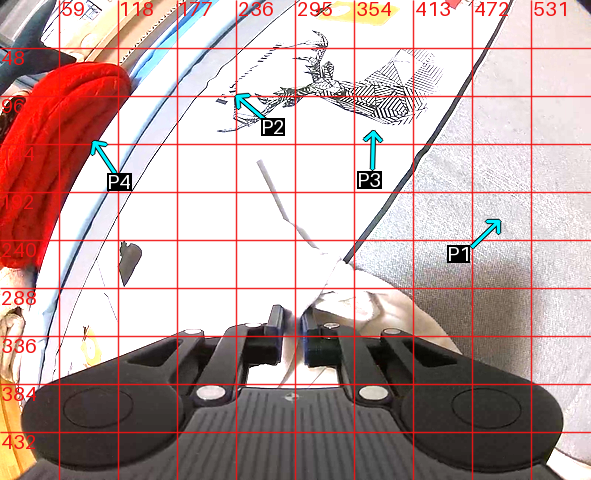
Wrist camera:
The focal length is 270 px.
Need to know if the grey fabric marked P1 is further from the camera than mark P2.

No.

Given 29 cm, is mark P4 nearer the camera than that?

No.

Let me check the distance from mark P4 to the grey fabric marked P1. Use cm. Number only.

74

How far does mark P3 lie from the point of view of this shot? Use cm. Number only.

20

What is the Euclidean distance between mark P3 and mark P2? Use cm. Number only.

19

